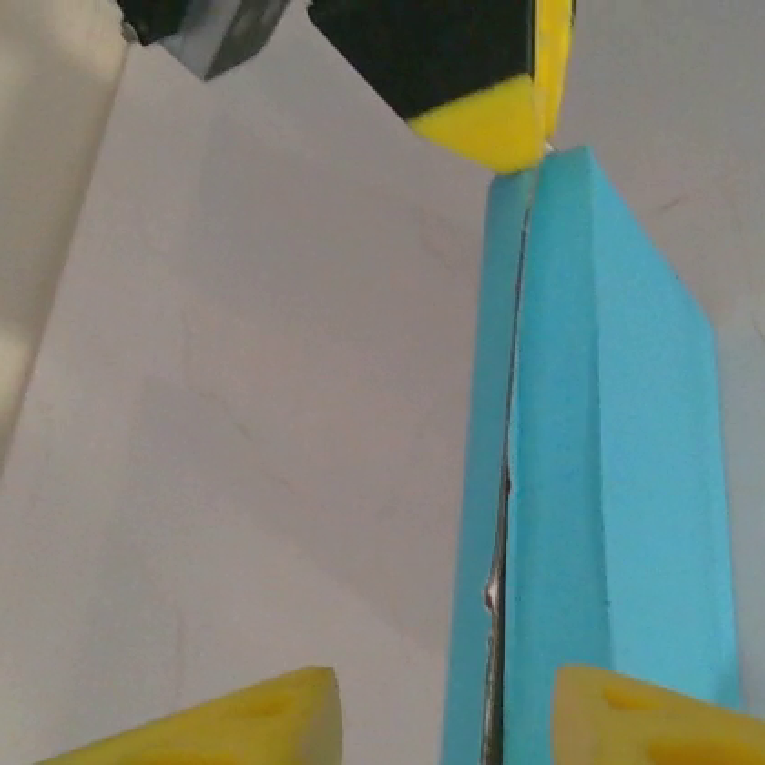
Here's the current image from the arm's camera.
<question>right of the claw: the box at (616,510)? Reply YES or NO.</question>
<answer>YES</answer>
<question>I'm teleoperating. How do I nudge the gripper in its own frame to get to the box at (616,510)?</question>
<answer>right: 43 mm, down: 23 mm and forward: 85 mm</answer>
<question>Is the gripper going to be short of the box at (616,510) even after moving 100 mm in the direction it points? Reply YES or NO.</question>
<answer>NO</answer>
